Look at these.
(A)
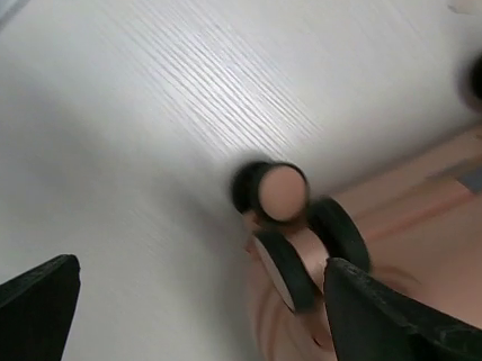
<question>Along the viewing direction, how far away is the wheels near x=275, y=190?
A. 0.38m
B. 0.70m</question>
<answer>A. 0.38m</answer>
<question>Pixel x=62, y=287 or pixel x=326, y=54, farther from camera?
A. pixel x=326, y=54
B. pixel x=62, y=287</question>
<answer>A. pixel x=326, y=54</answer>
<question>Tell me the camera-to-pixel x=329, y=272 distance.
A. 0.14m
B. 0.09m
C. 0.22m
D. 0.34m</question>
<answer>A. 0.14m</answer>
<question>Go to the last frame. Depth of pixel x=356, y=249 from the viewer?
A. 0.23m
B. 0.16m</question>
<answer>A. 0.23m</answer>
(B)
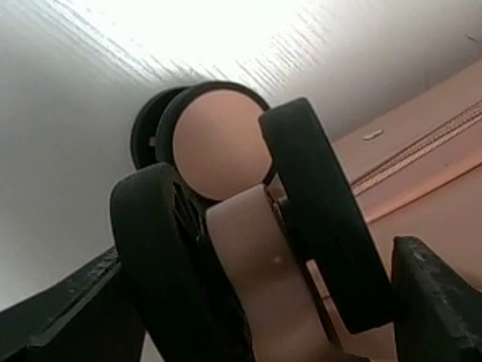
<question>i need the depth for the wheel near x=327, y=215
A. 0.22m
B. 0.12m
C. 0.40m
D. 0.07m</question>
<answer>B. 0.12m</answer>
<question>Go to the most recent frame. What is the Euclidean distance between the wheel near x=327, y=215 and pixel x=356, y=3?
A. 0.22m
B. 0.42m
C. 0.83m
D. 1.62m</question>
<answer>A. 0.22m</answer>
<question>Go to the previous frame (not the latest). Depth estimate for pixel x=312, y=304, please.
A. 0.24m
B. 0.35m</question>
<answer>A. 0.24m</answer>
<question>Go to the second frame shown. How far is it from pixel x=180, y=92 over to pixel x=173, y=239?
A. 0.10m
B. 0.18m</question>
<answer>B. 0.18m</answer>
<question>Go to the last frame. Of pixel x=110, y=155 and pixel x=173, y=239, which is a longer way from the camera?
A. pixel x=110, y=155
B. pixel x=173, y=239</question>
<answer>A. pixel x=110, y=155</answer>
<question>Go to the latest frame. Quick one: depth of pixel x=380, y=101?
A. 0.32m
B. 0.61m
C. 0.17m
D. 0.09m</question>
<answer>A. 0.32m</answer>
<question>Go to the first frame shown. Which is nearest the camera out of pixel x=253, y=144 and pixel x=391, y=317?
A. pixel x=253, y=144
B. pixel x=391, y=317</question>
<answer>B. pixel x=391, y=317</answer>
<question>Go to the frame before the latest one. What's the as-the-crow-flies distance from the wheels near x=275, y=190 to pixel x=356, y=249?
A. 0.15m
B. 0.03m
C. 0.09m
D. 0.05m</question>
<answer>A. 0.15m</answer>
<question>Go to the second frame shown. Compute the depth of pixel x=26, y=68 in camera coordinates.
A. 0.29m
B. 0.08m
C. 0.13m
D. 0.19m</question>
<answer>A. 0.29m</answer>
